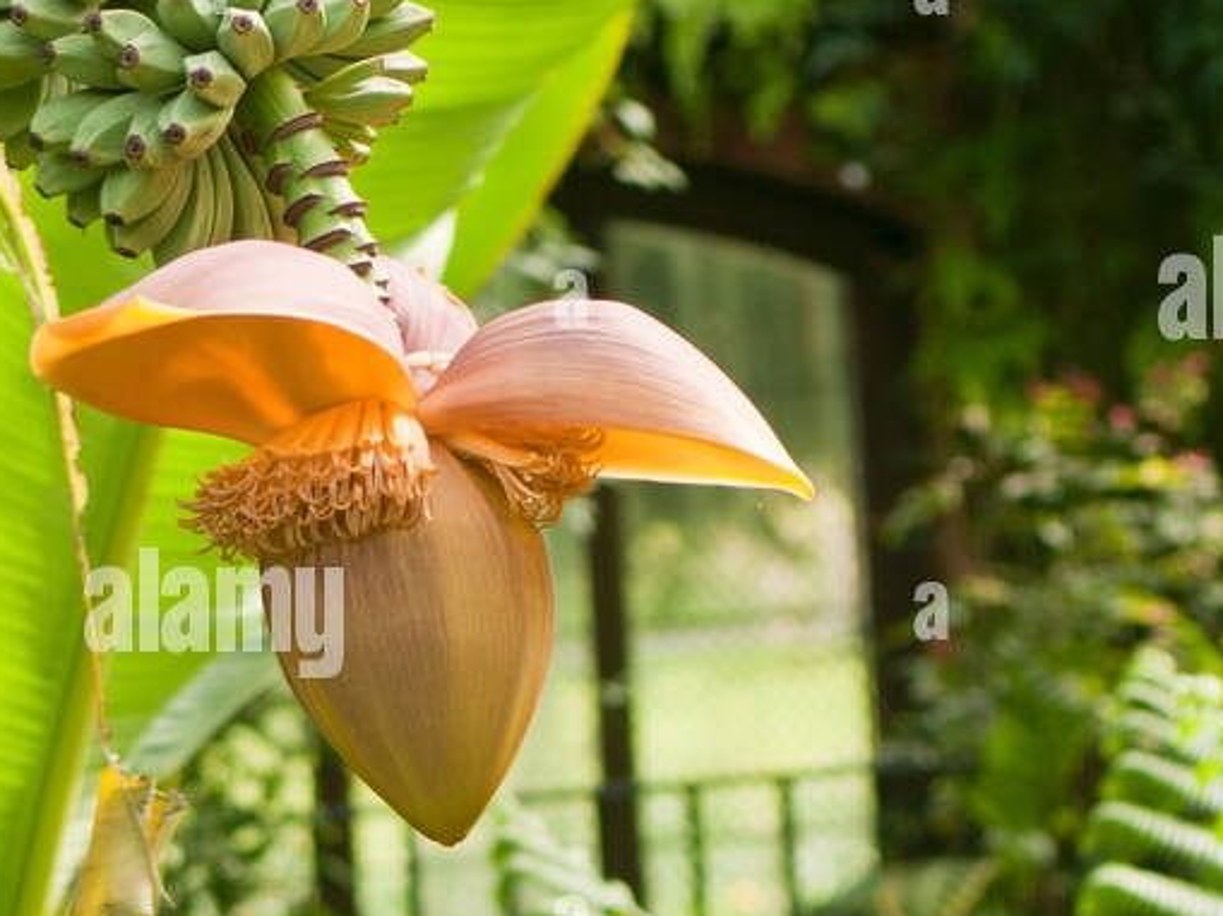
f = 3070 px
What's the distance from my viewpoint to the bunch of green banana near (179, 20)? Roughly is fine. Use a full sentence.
From the viewpoint of this photo, the bunch of green banana near (179, 20) is 4ft away.
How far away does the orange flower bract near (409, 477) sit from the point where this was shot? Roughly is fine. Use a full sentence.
Relative to the camera, the orange flower bract near (409, 477) sits at a depth of 5ft.
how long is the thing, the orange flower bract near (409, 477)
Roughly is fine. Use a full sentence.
The estimate for the length of the orange flower bract near (409, 477) is 1ft.
